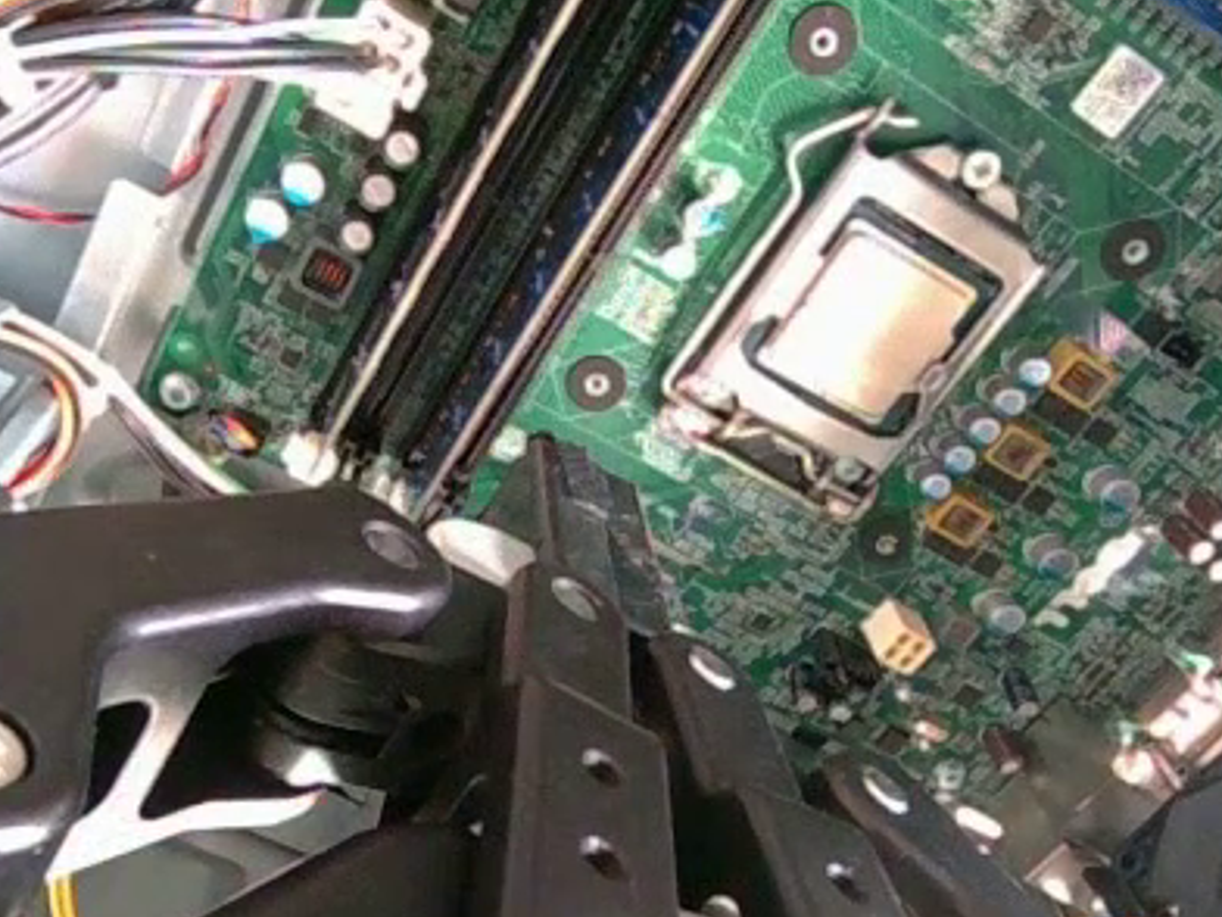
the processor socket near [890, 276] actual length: 7.2 cm.
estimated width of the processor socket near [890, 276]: 4.9 cm.
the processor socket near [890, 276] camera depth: 23.3 cm.
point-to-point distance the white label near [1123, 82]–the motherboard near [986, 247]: 3.6 cm.
